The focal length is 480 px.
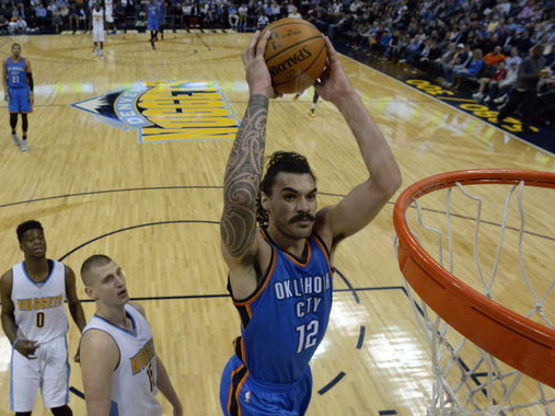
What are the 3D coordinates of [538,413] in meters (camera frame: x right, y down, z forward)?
(1.88, 1.48, 3.55)

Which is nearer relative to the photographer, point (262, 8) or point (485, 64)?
point (485, 64)

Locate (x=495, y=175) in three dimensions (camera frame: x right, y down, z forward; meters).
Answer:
(1.16, -0.17, 2.63)

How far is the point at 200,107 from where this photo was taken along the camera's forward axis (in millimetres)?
10723

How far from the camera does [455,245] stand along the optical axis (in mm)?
5728

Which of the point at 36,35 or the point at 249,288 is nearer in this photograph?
the point at 249,288

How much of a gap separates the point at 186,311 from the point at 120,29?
21599 millimetres

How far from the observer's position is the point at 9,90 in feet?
24.3

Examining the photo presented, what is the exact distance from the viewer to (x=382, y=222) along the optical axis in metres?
6.15

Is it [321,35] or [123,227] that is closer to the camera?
[321,35]

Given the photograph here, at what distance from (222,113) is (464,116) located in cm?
549

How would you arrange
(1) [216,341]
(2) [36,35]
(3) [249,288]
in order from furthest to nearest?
1. (2) [36,35]
2. (1) [216,341]
3. (3) [249,288]

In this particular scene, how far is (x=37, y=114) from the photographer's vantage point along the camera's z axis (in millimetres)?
9765

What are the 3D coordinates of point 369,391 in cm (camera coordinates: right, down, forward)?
(68, 136, 362)

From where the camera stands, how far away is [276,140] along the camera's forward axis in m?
8.74

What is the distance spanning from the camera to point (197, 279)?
4.82 m

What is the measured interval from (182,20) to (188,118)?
51.1 feet

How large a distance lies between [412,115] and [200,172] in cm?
574

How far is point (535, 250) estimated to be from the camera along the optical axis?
228 inches

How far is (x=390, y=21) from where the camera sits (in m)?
20.1

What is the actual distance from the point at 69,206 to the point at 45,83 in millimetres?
7733

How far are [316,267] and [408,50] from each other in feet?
53.7

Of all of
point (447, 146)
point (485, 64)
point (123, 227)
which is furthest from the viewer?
point (485, 64)
